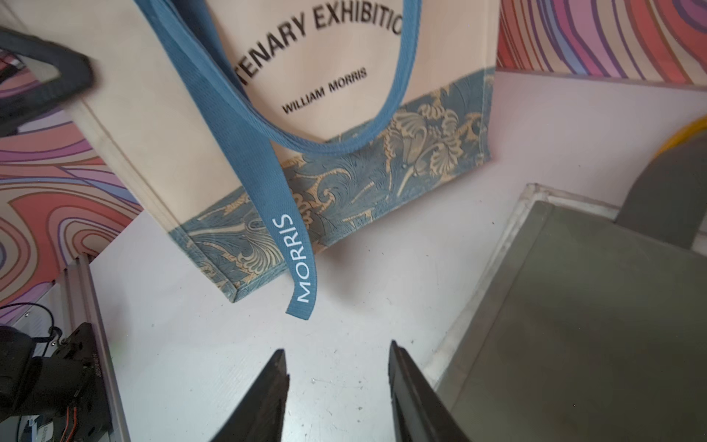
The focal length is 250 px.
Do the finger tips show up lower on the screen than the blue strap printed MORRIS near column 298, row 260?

Yes

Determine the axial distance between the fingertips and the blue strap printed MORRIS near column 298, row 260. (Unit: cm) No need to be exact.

Around 13 cm

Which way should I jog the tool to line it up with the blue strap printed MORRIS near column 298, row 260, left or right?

Left

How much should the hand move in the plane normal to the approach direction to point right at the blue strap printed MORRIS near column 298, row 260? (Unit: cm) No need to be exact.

Left by 4 cm, down by 5 cm

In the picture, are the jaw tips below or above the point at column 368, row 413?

Above

